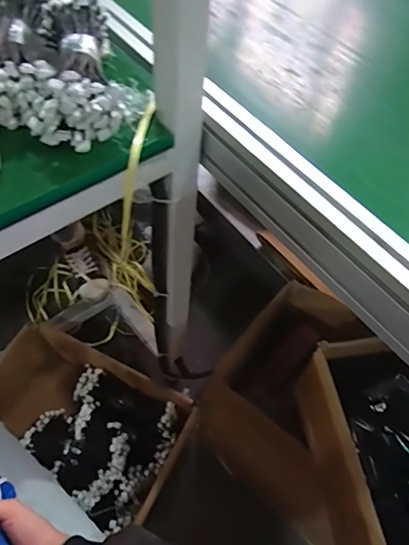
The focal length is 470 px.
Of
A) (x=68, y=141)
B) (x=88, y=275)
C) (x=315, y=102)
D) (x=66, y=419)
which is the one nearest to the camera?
(x=68, y=141)

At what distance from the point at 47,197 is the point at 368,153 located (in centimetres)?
93.6

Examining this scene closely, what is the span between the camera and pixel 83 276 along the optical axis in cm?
114.9

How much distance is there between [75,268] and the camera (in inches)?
45.50

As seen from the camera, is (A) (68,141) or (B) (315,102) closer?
(A) (68,141)

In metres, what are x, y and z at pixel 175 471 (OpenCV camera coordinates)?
(-0.066, 0.449, 1.057)

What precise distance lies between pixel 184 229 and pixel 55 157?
0.243 meters

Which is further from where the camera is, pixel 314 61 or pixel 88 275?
pixel 88 275

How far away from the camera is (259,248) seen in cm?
118.9

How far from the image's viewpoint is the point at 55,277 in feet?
4.244

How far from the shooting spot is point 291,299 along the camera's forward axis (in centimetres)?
91.9

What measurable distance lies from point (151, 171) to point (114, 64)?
0.173 meters

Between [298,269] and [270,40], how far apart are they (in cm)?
59.6

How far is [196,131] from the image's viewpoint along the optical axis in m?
0.533

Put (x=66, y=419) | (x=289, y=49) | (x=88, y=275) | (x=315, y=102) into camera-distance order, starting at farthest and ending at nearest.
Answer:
1. (x=88, y=275)
2. (x=66, y=419)
3. (x=289, y=49)
4. (x=315, y=102)

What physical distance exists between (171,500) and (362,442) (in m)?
0.552

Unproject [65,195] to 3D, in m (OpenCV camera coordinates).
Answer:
(-0.141, -0.078, 0.468)

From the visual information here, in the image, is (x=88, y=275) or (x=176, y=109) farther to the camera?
(x=88, y=275)

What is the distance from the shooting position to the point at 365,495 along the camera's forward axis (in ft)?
1.858

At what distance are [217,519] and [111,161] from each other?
0.856m

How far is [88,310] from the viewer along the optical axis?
3.779 ft

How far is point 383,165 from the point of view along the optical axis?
1.165 meters

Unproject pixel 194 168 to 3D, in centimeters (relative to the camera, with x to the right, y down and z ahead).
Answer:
(-1.3, -13.0, 58.2)
